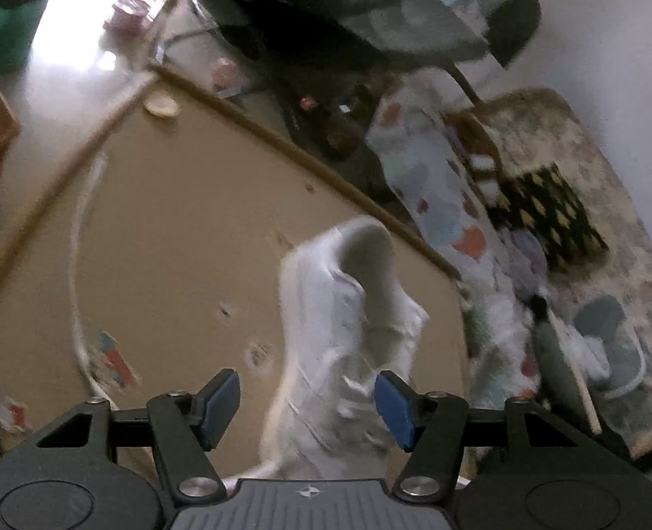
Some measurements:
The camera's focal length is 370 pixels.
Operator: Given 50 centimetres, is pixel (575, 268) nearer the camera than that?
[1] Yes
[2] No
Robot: 2
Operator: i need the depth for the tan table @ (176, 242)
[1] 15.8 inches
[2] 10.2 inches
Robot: 2
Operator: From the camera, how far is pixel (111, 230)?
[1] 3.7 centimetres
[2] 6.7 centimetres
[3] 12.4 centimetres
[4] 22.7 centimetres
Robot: 4
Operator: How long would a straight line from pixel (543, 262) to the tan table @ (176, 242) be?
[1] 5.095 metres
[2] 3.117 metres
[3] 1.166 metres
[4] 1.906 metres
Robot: 3
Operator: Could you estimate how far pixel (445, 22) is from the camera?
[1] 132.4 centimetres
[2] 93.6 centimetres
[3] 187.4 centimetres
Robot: 2
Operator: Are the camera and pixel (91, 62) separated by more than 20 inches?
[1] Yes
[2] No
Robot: 1
